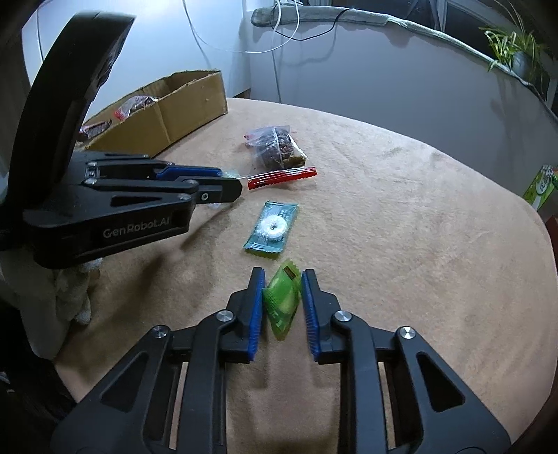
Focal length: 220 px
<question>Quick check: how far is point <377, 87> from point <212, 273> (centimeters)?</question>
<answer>approx. 63.6 cm</answer>
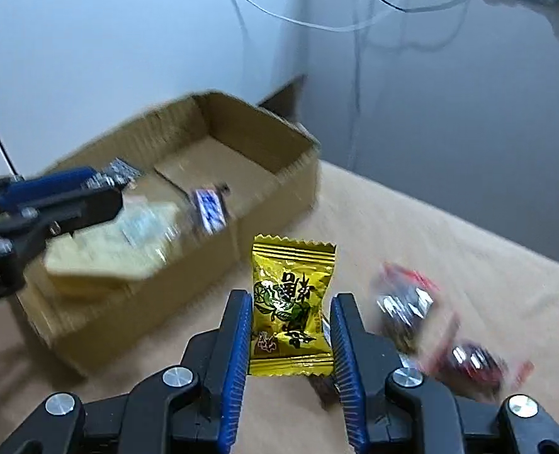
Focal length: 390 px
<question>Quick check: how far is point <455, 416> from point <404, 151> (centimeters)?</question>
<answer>approx. 77.0 cm</answer>
